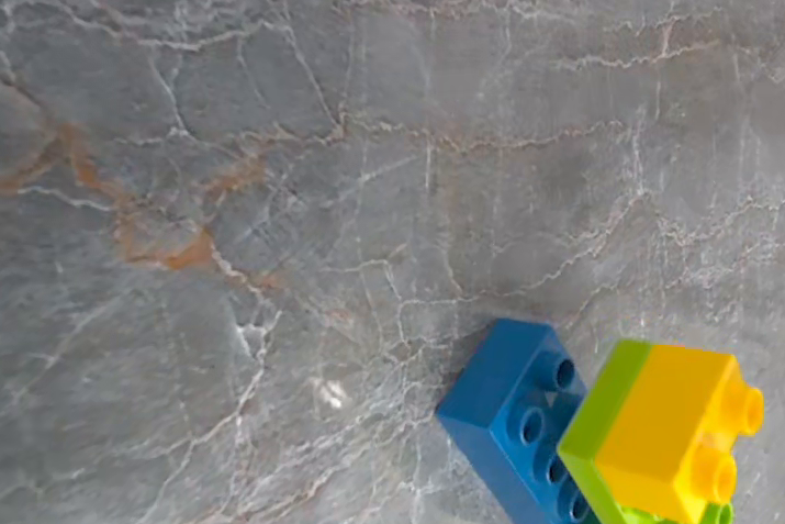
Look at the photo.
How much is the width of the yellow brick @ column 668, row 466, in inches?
Somewhere near 0.9 in.
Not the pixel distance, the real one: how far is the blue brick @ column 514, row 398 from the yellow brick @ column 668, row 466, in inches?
Somewhere around 1.8 in.
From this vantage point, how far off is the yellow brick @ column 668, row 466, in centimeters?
Its depth is about 14.7 cm.
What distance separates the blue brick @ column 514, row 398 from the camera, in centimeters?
18.2 cm.
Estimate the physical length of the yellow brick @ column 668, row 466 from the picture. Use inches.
1.4 in or so.
